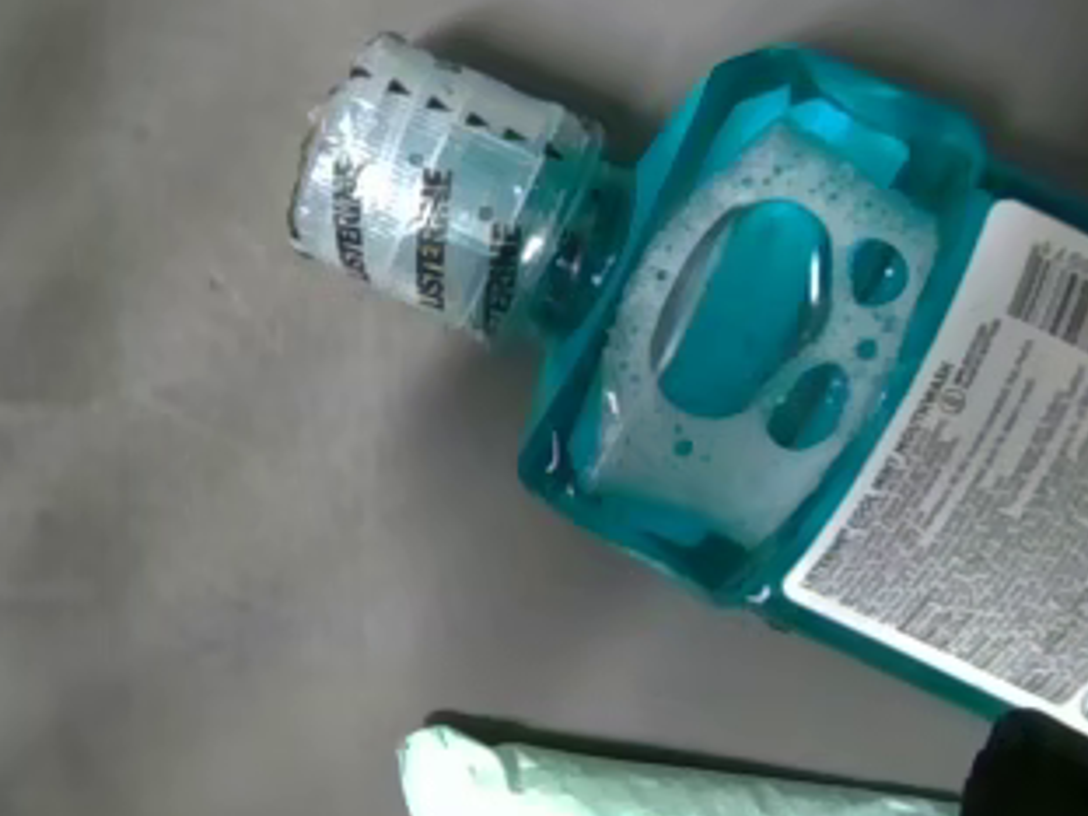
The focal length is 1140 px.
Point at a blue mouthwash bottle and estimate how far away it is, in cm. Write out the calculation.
Position in the image: (932, 418)
Endpoints: (835, 644), (1031, 183)
Size in pixels = sqrt((1031 - 835)^2 + (644 - 183)^2) = 501 px
Real size ≈ 6.4 cm
Depth = focal length * real size / size in pixels = 1140 * 6.4 / 501 = 14.6 cm
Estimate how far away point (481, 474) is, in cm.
18.1
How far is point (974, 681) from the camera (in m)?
0.150
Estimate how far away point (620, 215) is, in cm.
14.5
